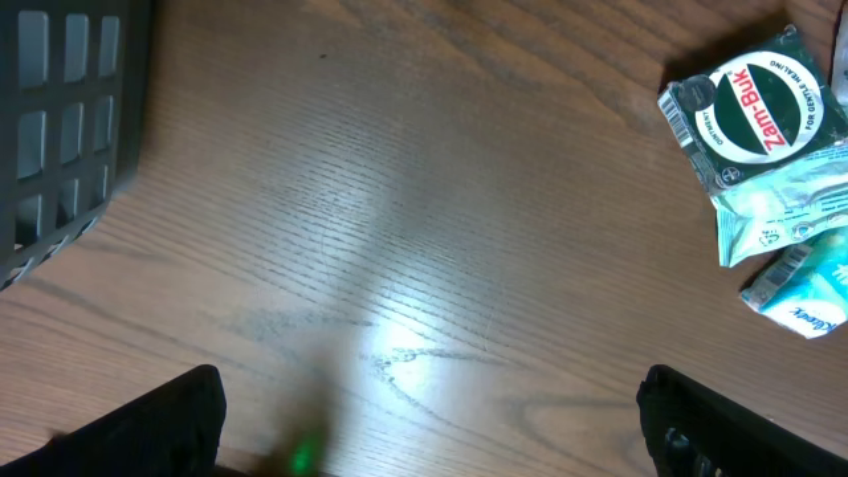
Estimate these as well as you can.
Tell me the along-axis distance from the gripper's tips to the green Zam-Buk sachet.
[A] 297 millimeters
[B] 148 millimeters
B
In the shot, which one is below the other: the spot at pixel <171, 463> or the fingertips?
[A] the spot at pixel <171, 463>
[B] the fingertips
A
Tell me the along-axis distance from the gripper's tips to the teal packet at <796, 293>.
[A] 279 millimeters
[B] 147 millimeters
B
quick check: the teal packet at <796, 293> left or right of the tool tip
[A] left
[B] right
B
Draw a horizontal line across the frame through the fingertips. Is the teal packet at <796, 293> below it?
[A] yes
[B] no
B
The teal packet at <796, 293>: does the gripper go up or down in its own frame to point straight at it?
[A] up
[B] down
B
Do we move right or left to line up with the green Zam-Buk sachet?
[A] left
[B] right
B
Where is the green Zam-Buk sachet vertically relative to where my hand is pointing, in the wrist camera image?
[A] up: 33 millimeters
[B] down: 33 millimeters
A
